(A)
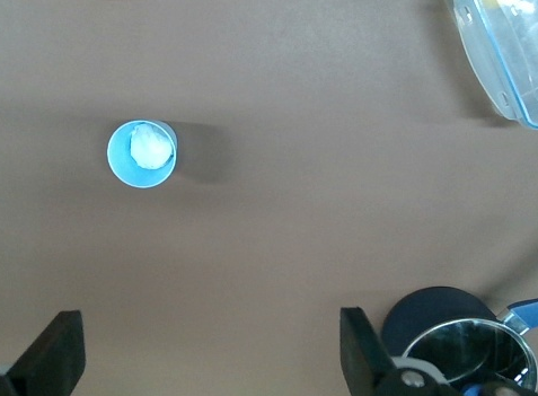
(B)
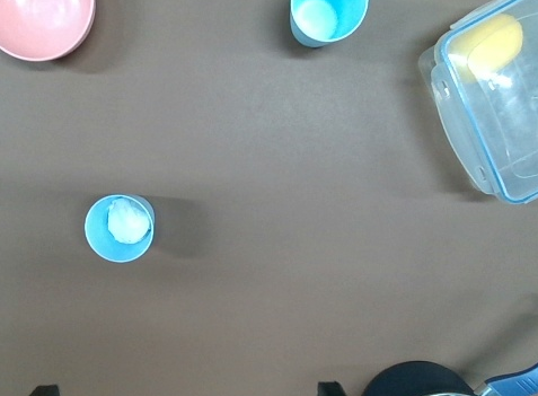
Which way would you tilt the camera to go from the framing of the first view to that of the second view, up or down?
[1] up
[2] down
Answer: [1]
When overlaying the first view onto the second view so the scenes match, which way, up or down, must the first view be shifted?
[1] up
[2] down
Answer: [2]
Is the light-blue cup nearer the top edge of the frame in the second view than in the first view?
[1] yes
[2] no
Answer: [2]
